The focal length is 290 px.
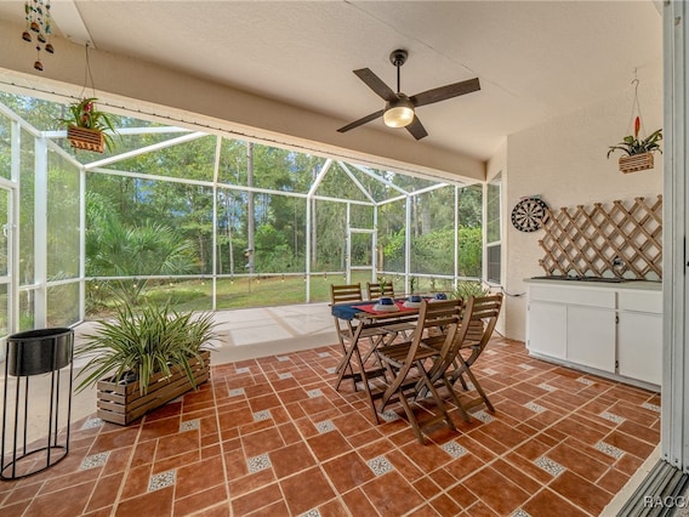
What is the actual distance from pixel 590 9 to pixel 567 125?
186 centimetres

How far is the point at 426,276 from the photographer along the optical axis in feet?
20.4

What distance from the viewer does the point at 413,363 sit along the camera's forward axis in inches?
80.5

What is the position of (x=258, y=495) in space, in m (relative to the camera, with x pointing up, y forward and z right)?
(-1.19, 1.48, -0.43)

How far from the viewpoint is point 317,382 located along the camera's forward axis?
110 inches

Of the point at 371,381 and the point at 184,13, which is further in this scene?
the point at 371,381

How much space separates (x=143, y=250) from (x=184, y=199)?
3.69 ft

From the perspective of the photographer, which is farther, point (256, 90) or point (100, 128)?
point (256, 90)

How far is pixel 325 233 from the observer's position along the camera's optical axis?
21.3 ft

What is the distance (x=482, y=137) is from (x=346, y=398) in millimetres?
3870

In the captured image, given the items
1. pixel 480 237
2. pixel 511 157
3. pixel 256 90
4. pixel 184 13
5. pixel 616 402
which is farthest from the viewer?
pixel 480 237

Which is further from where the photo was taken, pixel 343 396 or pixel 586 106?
pixel 586 106

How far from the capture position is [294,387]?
268 cm

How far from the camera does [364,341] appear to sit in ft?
13.1

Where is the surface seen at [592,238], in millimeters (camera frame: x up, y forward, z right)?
(224, 3279, 2785)

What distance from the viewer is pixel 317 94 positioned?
3.00 meters

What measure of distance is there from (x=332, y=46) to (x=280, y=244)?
4161mm

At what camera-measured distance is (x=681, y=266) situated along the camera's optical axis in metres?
1.33

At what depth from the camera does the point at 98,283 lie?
186 inches

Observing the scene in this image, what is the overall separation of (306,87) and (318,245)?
3765 millimetres

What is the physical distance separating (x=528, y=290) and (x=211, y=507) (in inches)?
139

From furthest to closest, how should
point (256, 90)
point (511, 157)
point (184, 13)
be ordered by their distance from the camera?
point (511, 157)
point (256, 90)
point (184, 13)

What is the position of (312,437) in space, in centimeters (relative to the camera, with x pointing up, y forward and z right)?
(-119, 195, -21)
